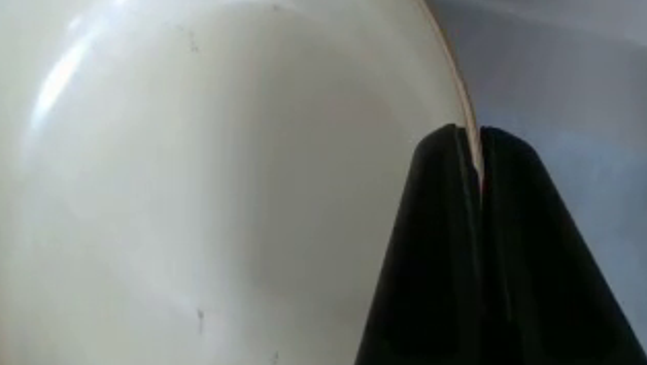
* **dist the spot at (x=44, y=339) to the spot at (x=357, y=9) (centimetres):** 11.6
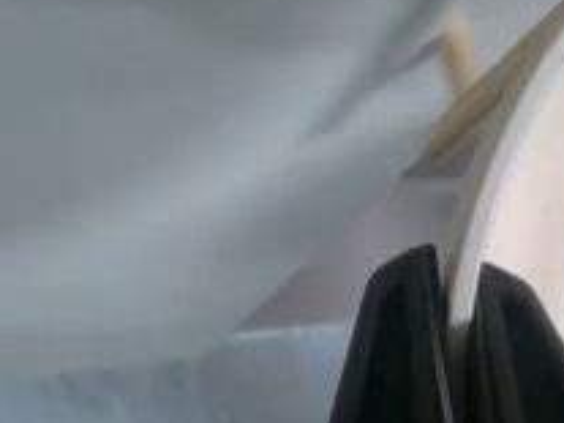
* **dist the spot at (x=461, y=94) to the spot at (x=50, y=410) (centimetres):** 54.3
